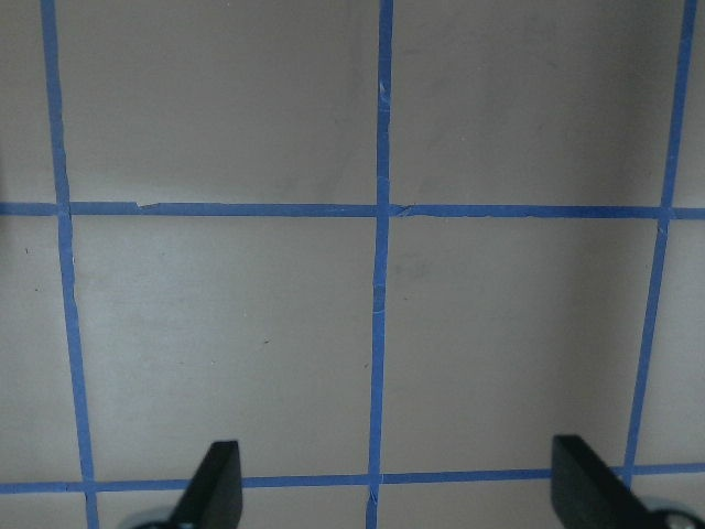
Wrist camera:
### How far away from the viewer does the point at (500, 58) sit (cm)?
39.4 cm

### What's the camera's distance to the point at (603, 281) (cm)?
43.8 cm

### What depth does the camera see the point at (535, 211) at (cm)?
42.1 cm

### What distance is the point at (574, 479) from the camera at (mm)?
129 mm

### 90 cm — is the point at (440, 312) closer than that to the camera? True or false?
True

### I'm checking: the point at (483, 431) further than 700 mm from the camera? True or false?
False

